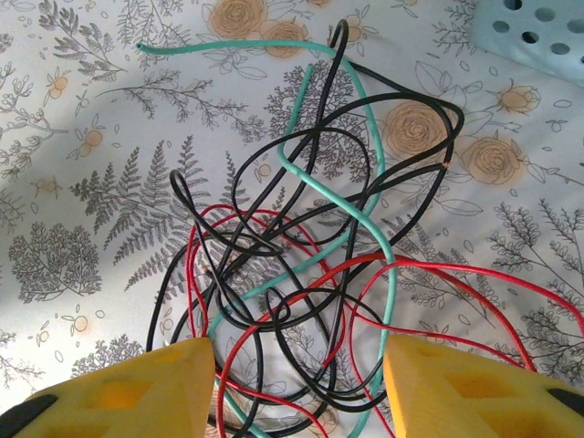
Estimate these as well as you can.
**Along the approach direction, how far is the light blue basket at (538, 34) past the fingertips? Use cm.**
12.1cm.

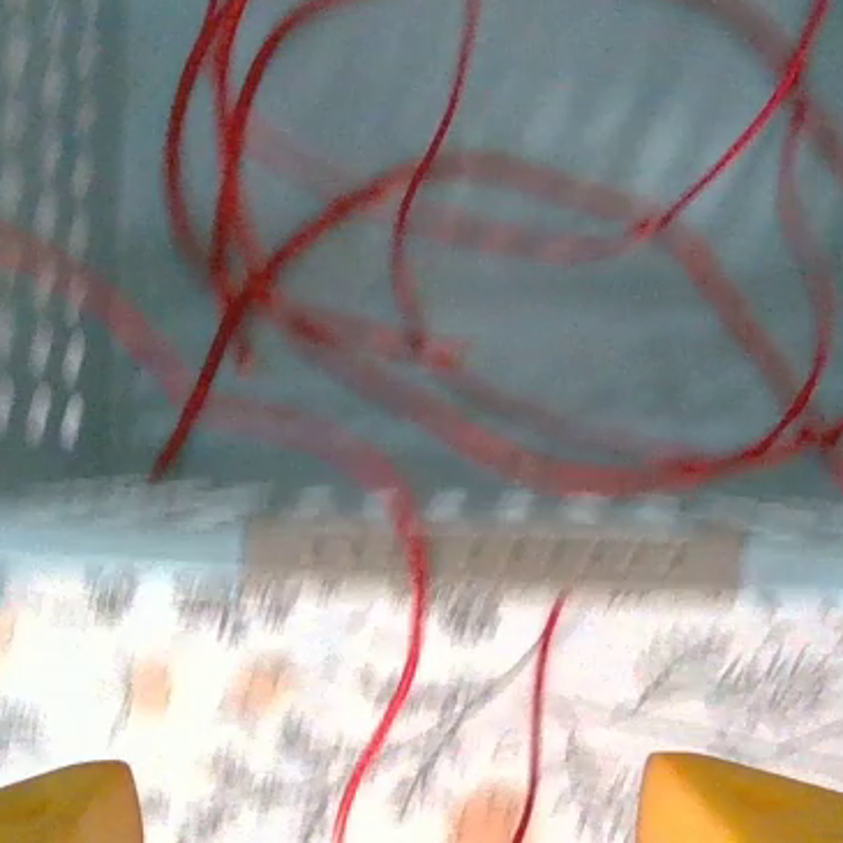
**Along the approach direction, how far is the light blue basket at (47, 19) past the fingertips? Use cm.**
15.3cm.

